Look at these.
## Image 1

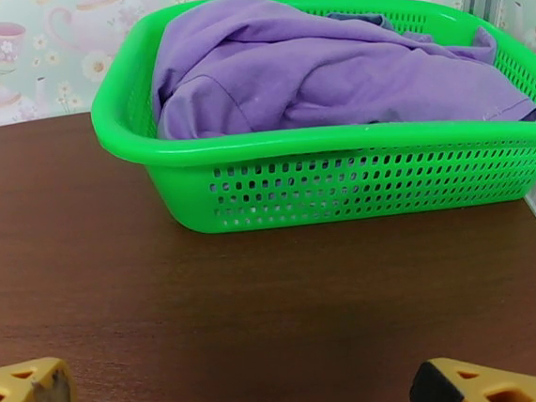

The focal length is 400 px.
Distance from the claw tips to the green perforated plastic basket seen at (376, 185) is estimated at 16.9 cm.
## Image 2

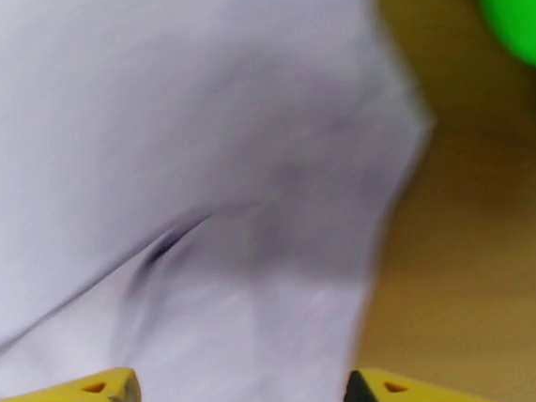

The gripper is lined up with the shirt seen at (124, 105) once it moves 6.0 cm left and 3.8 cm up.
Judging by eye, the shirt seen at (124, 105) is 16.5 cm from the camera.
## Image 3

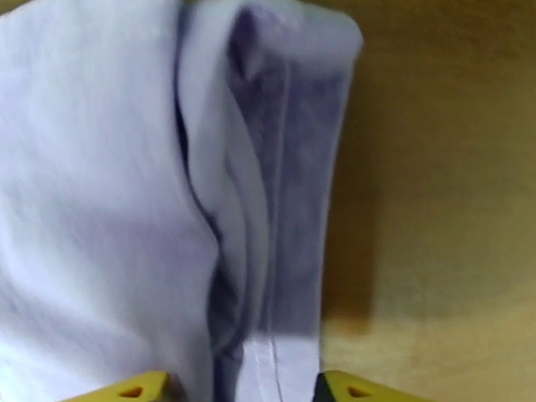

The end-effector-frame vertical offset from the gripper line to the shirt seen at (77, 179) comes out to 4.0 cm up.
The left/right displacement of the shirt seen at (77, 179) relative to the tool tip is 4.9 cm left.
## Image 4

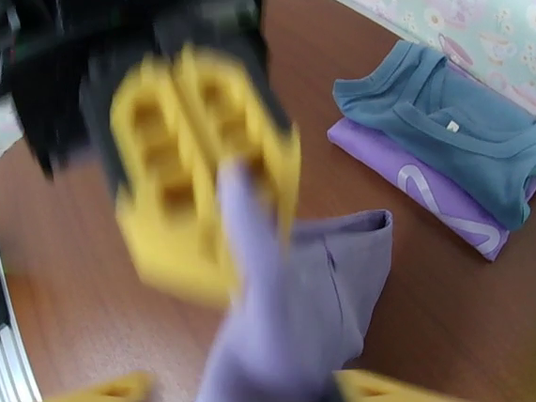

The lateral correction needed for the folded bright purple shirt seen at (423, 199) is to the right.
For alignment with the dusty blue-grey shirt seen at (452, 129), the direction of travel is right.
